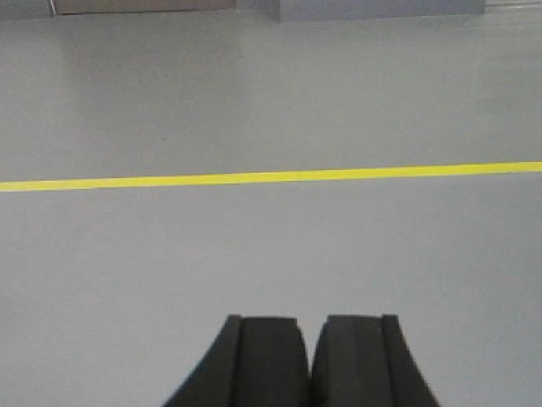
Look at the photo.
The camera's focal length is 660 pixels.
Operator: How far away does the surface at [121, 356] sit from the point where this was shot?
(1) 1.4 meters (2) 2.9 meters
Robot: (1)
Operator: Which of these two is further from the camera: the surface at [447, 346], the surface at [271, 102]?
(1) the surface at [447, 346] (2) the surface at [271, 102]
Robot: (2)
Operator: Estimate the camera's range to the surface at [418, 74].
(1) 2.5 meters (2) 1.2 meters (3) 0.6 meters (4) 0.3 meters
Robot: (1)
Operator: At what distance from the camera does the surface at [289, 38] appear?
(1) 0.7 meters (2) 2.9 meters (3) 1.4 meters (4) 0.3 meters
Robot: (2)
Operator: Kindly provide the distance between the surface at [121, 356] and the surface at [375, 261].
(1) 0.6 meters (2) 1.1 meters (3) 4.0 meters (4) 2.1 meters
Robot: (1)
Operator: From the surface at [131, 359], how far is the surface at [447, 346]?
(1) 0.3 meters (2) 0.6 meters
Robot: (2)
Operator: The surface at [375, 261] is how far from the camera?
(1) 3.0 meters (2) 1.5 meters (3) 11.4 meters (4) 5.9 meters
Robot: (2)
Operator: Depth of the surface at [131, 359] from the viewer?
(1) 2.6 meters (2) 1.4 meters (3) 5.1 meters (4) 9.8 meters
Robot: (2)
